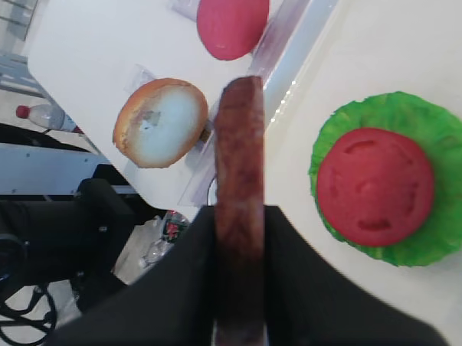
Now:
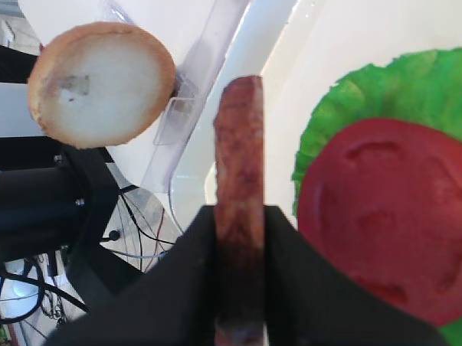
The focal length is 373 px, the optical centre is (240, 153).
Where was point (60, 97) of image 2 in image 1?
[140, 125]
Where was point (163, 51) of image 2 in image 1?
[204, 100]
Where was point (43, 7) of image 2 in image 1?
[65, 71]
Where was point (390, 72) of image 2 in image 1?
[364, 104]
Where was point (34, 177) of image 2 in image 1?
[61, 207]
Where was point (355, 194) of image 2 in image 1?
[351, 172]
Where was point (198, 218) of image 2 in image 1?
on the gripper
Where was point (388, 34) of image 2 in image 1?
[359, 88]
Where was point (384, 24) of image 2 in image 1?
[355, 83]
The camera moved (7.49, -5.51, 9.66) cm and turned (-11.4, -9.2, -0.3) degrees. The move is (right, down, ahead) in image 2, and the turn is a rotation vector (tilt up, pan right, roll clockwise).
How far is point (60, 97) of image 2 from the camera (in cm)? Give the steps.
Match in image 1: (140, 125)
Lens distortion: small
Corrected for the turn = (140, 125) rotated by (11.4, 9.2, 0.3) degrees = (200, 50)
Shift in x = 200 - 60 = 140 px
Pixels from centre = 200 - 240 = -40 px
Depth = (focal length * move right - pixels from centre * move ahead) / shift = (373 * 7.49 - (-40) * 9.66) / 140 = (2793.77 - (-386.4)) / 140 = 3180.17 / 140 = 22.7 cm
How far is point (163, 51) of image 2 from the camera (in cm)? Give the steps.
Match in image 1: (204, 100)
Lens distortion: small
Corrected for the turn = (204, 100) rotated by (11.4, 9.2, 0.3) degrees = (264, 21)
Shift in x = 264 - 163 = 101 px
Pixels from centre = 264 - 240 = 24 px
Depth = (focal length * move right - pixels from centre * move ahead) / shift = (373 * 7.49 - 24 * 9.66) / 101 = (2793.77 - 231.84) / 101 = 2561.93 / 101 = 25.4 cm
